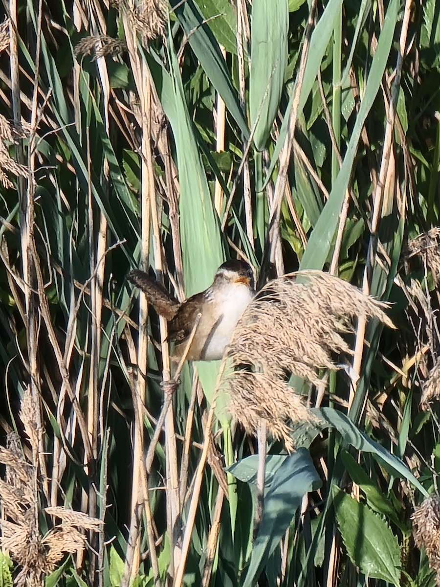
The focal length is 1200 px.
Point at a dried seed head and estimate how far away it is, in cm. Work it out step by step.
Pixel: (290, 347)
Endpoints: (239, 420), (338, 278)
Size in the image = √((338 - 239)² + (420 - 278)²) = 173 px
True size ≈ 8.5 cm
Distance from the camera = focal length × true size / size in the image = 1200 × 8.5 / 173 = 59.0 cm
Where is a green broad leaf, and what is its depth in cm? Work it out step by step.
Pixel: (194, 214)
Endpoints: (171, 38), (218, 408)
Size in the image = √((218 - 171)² + (408 - 38)²) = 373 px
True size ≈ 21.6 cm
Distance from the camera = focal length × true size / size in the image = 1200 × 21.6 / 373 = 69.5 cm
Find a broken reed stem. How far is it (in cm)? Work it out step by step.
Pixel: (168, 398)
Endpoints: (147, 472), (199, 313)
Size in the image = √((199 - 147)² + (472 - 313)²) = 167 px
True size ≈ 9.1 cm
Distance from the camera = focal length × true size / size in the image = 1200 × 9.1 / 167 = 65.4 cm
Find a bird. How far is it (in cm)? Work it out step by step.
Pixel: (205, 305)
Endpoints: (165, 318), (252, 297)
Size in the image = √((252 - 165)² + (318 - 297)²) = 89 px
True size ≈ 5.8 cm
Distance from the camera = focal length × true size / size in the image = 1200 × 5.8 / 89 = 78.2 cm
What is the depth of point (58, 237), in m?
0.75
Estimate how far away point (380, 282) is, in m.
0.76
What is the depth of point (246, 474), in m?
0.68
